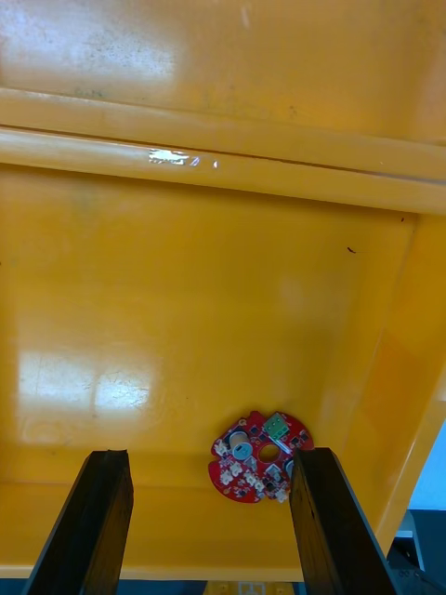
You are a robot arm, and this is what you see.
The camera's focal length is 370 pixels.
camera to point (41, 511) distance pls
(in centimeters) About 30.0 centimeters.
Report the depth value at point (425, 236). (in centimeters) About 24.3 centimeters.
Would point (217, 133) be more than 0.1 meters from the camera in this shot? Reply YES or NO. YES.
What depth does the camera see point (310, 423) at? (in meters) About 0.308 meters.
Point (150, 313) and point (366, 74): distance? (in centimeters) About 20.4 centimeters.
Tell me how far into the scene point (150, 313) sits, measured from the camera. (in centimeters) About 26.2 centimeters.
